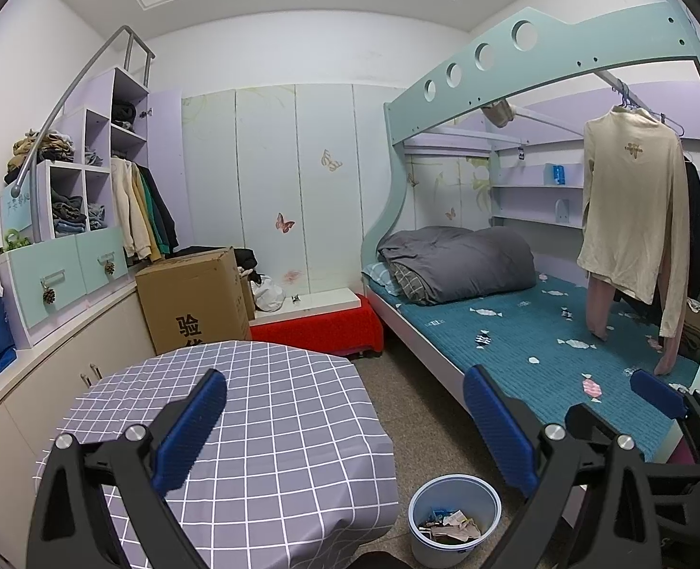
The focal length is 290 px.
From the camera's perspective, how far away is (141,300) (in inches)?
42.68

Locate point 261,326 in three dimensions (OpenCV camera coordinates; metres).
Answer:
(-0.507, 0.243, 1.626)

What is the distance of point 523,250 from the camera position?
1539mm

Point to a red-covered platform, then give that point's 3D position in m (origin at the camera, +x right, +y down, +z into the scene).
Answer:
(318, 327), at (-0.188, 0.251, 1.713)

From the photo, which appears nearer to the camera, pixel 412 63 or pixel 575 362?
pixel 575 362

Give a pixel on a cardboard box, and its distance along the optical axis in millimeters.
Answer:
(193,303), 1155 millimeters

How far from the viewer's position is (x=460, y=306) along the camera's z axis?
143.4 cm

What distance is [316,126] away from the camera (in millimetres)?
1759

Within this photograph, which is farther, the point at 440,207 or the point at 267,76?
the point at 440,207

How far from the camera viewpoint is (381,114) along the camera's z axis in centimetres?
182.9

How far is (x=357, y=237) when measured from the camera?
6.610ft

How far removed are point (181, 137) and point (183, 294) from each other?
3.676 feet

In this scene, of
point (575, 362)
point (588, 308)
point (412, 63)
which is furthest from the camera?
point (412, 63)

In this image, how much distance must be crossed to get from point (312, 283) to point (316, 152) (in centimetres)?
89.4

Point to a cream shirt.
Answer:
(632, 207)

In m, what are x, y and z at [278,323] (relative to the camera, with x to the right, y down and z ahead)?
(-0.412, 0.225, 1.662)

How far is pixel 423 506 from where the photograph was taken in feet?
2.15

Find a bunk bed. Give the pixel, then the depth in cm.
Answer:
(532, 331), 107.0 cm

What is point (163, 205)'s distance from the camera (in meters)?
1.45

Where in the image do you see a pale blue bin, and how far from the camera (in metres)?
[456,518], 0.649 metres

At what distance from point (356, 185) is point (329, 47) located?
3.648ft

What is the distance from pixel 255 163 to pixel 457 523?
209.8 cm

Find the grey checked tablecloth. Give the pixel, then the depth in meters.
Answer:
[265,427], 0.366 meters
